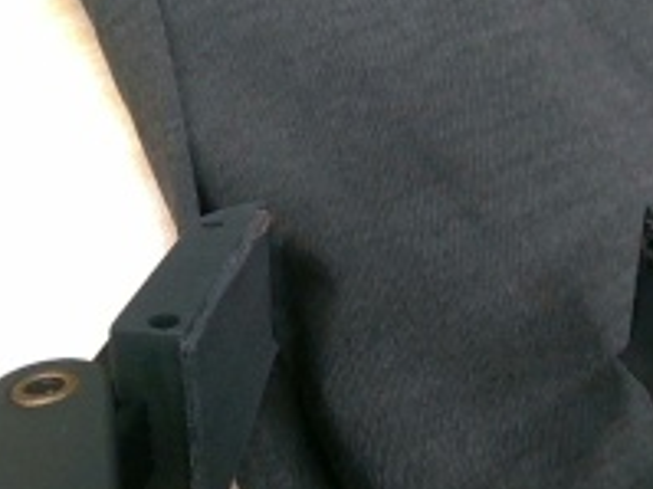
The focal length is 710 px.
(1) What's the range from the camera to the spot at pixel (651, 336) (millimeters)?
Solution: I'd say 95 mm.
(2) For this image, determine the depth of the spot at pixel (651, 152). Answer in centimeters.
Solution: Around 14.1 cm.
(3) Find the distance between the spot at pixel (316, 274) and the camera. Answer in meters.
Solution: Maybe 0.111 m.
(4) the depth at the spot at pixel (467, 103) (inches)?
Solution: Depth: 5.3 in.
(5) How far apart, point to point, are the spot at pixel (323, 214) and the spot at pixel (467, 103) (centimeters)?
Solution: Estimated: 4.0 cm.
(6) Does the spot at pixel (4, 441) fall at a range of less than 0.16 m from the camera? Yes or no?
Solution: Yes
